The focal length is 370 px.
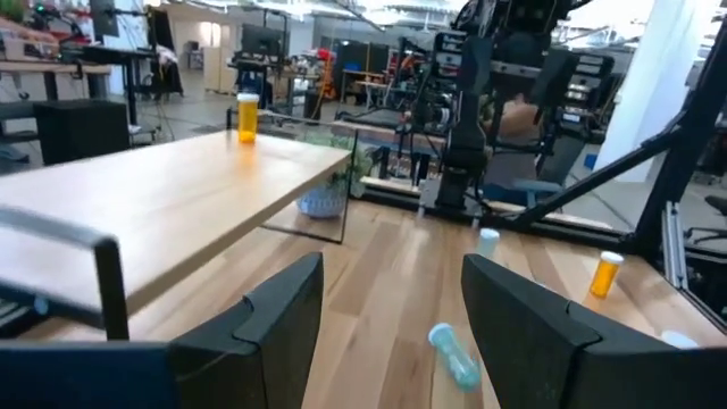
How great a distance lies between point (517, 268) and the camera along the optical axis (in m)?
0.569

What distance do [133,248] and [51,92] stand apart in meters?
4.218

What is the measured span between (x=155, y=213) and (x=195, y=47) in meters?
4.774

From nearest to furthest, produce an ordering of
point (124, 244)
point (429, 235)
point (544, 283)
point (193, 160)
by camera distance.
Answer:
point (124, 244) < point (193, 160) < point (544, 283) < point (429, 235)

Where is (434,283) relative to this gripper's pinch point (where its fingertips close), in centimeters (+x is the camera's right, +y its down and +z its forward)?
(8.3, 8.4, 38.9)

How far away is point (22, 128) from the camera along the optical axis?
306.0 centimetres

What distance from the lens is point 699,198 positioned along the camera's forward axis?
11.477ft

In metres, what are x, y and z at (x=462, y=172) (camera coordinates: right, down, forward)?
(0.189, -0.069, 0.717)

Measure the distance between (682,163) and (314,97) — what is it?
13.017 ft

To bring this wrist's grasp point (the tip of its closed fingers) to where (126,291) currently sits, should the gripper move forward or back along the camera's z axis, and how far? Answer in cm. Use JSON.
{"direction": "forward", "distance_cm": 6.4}

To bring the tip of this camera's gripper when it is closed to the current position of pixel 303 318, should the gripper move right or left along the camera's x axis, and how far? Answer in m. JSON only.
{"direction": "left", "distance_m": 0.024}

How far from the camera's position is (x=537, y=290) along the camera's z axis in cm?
8.1

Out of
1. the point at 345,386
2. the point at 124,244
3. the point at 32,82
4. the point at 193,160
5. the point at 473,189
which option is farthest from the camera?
the point at 32,82

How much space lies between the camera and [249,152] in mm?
443

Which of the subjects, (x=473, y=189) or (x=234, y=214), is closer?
(x=234, y=214)

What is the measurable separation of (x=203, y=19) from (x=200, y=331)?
4981mm

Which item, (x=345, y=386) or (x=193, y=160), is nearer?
(x=345, y=386)

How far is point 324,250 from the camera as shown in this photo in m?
0.547

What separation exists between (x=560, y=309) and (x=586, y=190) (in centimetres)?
69.8

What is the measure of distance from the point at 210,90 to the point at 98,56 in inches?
44.70

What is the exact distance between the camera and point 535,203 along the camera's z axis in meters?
0.711

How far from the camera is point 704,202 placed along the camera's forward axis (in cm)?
341.9

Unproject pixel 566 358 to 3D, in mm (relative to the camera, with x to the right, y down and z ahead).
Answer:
(34, 26, 62)

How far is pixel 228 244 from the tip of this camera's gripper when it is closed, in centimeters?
17.1

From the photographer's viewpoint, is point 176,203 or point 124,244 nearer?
point 124,244

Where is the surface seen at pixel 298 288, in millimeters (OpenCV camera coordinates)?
(-15, 17, 79)

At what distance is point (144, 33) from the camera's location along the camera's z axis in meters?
3.848
